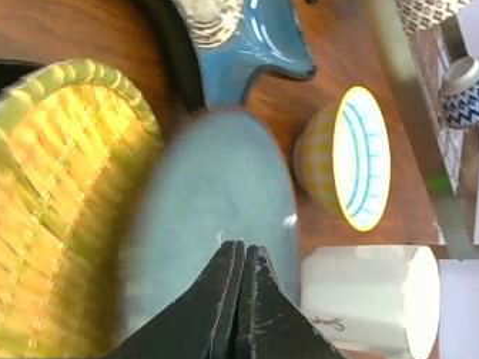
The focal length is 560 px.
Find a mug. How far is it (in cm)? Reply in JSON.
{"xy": [369, 295], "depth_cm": 39.3}
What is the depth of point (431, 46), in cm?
74.0
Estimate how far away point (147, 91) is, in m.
0.334
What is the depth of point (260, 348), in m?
0.079
